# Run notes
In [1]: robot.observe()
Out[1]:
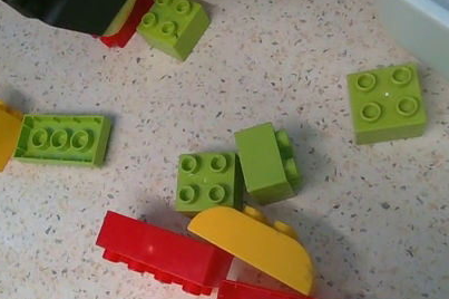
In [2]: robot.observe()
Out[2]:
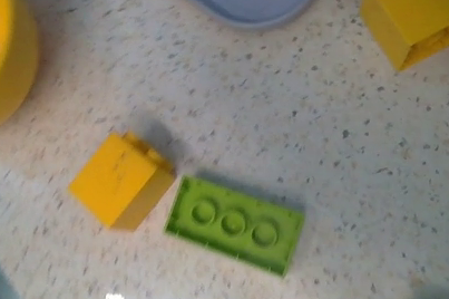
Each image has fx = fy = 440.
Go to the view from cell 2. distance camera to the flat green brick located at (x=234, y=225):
22 centimetres
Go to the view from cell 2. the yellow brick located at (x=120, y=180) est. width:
4 centimetres
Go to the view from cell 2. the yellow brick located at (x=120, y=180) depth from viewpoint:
21 centimetres
